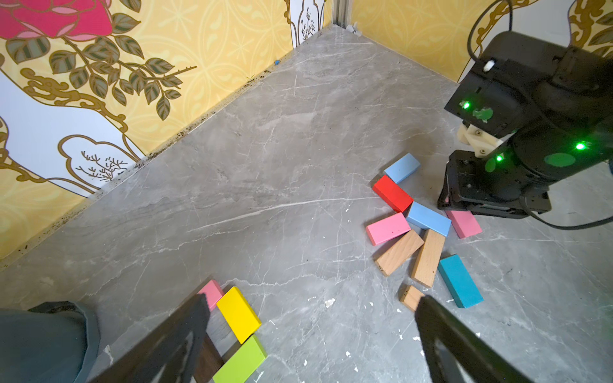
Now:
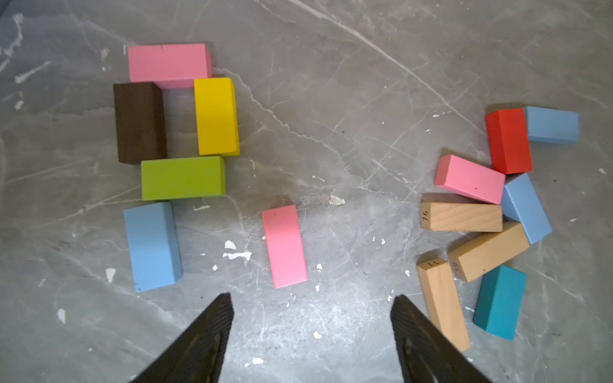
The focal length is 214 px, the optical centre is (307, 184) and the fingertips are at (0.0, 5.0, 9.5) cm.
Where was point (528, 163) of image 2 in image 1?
[407, 196]
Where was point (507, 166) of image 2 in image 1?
[399, 208]
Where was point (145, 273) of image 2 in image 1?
out of view
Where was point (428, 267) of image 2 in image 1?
[404, 298]
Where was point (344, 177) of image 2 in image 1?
[324, 285]
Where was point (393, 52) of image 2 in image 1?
[304, 198]
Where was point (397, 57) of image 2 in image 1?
[308, 199]
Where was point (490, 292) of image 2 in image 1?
[448, 281]
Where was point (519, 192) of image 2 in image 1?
[417, 213]
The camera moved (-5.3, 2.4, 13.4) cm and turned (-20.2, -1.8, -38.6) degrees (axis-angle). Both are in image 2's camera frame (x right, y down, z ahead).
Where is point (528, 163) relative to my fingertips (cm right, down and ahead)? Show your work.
Same point in image 1: (407, 196)
Lens distortion: small
Corrected for the turn = (407, 196) rotated by (20.2, 1.8, 38.6) degrees = (409, 188)
Disparity in x = 409 - 528 = -119 px
Pixels from centre = 409 - 307 = 102 px
Depth = (focal length · move right - pixels from centre · move ahead) / disparity = (214 · (-5.3) - 102 · 13.4) / (-119) = (-1134.2 - 1366.8) / (-119) = -2501 / (-119) = 21.0 cm
Right of the camera ≈ 21.6 cm
Down from the camera ≈ -1.9 cm
From the fingertips = (right, down, depth) - fingertips = (21.6, -1.9, 21.0) - (0.0, 5.0, 9.5) = (21.6, -6.9, 11.5) cm
If I closed now, would that point be between the fingertips? no
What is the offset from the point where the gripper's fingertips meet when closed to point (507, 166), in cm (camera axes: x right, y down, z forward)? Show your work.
Same point in image 1: (399, 208)
Lens distortion: small
Corrected for the turn = (399, 208) rotated by (20.2, 1.8, 38.6) degrees = (394, 192)
Disparity in x = 394 - 507 = -113 px
Pixels from centre = 394 - 307 = 87 px
Depth = (focal length · move right - pixels from centre · move ahead) / disparity = (214 · (-5.3) - 87 · 13.4) / (-113) = (-1134.2 - 1165.8) / (-113) = -2300 / (-113) = 20.4 cm
Right of the camera = (x - centre x) · depth / focal length = (507 - 307) · 20.4 / 214 = 19.1 cm
Down from the camera = (y - centre y) · depth / focal length = (166 - 184) · 20.4 / 214 = -1.7 cm
From the fingertips = (right, down, depth) - fingertips = (19.1, -1.7, 20.4) - (0.0, 5.0, 9.5) = (19.1, -6.7, 10.9) cm
If I closed now, would that point be between the fingertips? no
